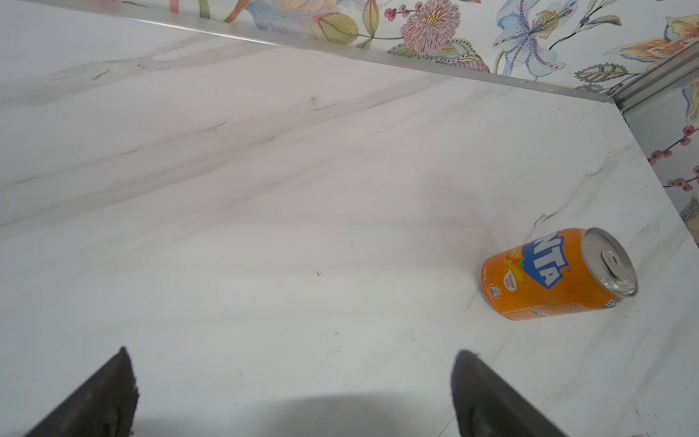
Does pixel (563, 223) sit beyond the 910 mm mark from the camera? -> no
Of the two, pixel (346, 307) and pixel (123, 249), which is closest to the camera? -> pixel (123, 249)
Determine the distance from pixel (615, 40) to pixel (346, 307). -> 640 mm
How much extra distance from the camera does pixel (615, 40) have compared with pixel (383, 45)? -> 103 mm
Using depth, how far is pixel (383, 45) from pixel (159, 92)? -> 343 mm
